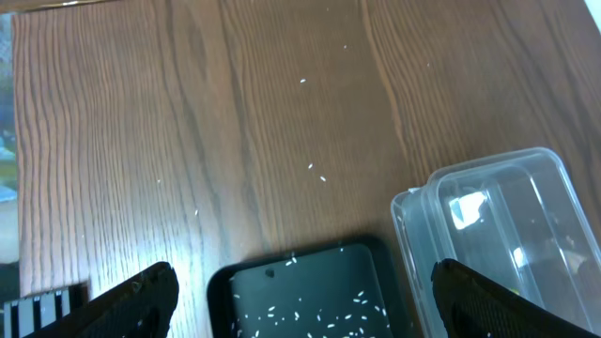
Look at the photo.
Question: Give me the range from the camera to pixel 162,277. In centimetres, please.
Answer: The depth is 9.1 cm.

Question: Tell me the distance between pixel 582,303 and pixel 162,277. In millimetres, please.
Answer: Roughly 365 mm in a straight line.

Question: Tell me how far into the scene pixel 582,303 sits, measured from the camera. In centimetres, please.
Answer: That's 27.9 cm.

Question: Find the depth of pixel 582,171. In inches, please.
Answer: Estimated at 15.2 in.

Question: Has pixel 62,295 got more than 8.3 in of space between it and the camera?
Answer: yes

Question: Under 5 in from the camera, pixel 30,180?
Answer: no

